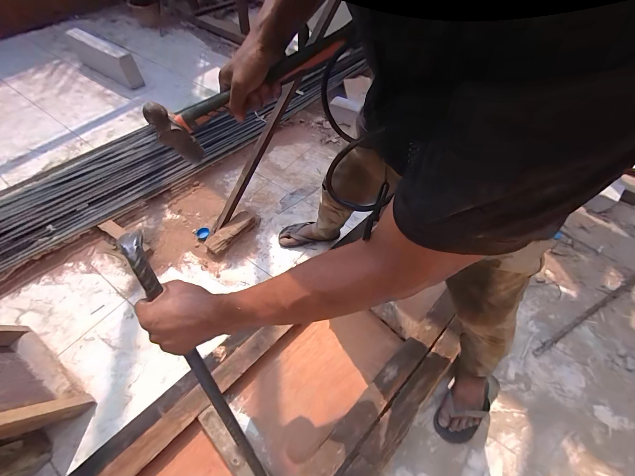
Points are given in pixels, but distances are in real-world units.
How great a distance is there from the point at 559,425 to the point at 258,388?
924 mm

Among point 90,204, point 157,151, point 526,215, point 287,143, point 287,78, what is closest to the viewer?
point 526,215

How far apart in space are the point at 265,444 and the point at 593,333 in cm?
117.6

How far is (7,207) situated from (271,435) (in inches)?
50.50

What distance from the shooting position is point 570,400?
2.998 ft

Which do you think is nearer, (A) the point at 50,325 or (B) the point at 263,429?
(B) the point at 263,429

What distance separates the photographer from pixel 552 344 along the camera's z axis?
100.1 cm

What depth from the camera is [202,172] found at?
1.428 m

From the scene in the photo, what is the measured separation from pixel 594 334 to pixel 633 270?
0.367 metres

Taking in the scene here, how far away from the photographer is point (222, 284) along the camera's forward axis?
3.633 feet

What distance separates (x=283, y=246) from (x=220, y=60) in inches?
70.20

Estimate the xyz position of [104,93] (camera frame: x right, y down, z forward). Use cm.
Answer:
(-143.2, -97.2, 191.3)

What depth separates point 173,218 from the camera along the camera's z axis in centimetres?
129.1

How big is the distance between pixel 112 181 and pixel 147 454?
3.567 ft

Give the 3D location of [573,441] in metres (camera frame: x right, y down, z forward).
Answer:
(0.759, 0.605, 0.846)

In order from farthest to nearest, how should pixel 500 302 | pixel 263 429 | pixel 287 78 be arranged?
pixel 263 429 > pixel 500 302 > pixel 287 78

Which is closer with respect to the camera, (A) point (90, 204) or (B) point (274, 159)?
(A) point (90, 204)

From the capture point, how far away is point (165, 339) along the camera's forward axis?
36.9cm

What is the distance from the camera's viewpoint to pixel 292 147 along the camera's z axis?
5.184ft

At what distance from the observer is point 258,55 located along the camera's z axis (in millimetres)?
407

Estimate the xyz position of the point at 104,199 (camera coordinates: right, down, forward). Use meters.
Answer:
(-0.921, -0.168, 1.230)

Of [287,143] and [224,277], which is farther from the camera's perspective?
[287,143]

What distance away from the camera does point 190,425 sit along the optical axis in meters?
0.793
